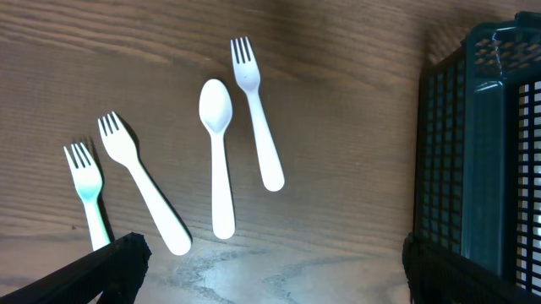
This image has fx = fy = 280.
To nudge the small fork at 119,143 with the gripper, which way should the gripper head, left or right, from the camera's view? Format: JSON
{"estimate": "left"}
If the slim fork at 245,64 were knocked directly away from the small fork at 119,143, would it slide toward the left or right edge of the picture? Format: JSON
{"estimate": "right"}
